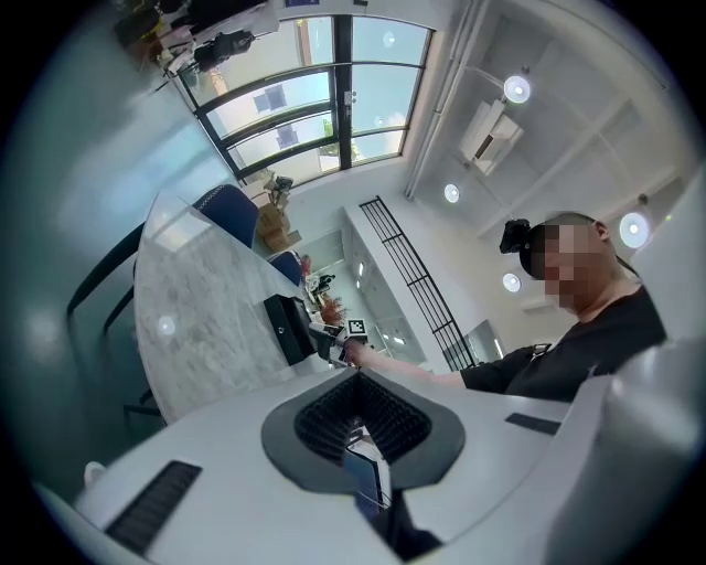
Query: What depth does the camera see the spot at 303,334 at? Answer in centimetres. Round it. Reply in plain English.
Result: Looks like 60 cm.
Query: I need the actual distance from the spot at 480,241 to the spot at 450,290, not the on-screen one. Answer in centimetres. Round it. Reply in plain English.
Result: Just about 207 cm.
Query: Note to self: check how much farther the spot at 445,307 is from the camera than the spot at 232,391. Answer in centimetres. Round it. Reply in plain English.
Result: About 402 cm.
